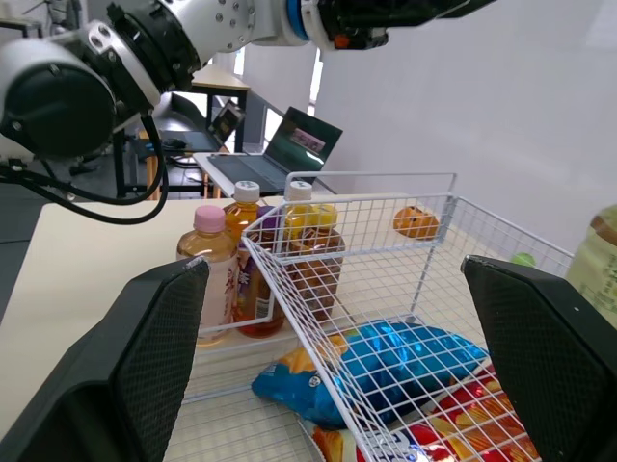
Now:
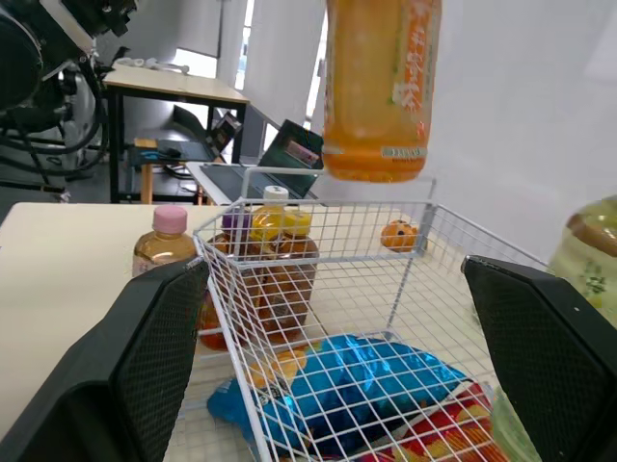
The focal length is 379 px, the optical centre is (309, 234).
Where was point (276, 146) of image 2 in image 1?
[281, 134]
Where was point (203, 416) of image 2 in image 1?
[250, 397]
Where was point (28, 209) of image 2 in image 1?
[55, 209]
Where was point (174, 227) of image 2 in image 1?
[214, 227]
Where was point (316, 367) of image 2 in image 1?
[358, 350]
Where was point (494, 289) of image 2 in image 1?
on the gripper
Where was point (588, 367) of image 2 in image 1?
on the gripper
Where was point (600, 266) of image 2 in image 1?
out of view
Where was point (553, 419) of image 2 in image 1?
on the gripper
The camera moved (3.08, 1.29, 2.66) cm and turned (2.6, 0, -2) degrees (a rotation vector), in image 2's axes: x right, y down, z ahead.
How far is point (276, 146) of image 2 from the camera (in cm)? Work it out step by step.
Same point in image 1: (281, 134)
Lens distortion: small
Without the rotation = (281, 134) rotated by (-2.6, 0, 2) degrees = (284, 151)
Disparity in x = 284 - 276 = 8 px, too small to triangulate
Depth by eye ≈ 131.8 cm
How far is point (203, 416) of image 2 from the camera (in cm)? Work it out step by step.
Same point in image 1: (250, 397)
Lens distortion: small
Without the rotation = (250, 397) rotated by (-2.6, 0, 2) degrees = (243, 416)
Disparity in x = 243 - 203 = 40 px
Pixels from centre = 243 - 309 = -66 px
Depth = (focal length * move right - pixels from centre * move ahead) / disparity = (379 * 3.08 - (-66) * 2.66) / 40 = (1167.32 - (-175.56)) / 40 = 1342.88 / 40 = 33.6 cm
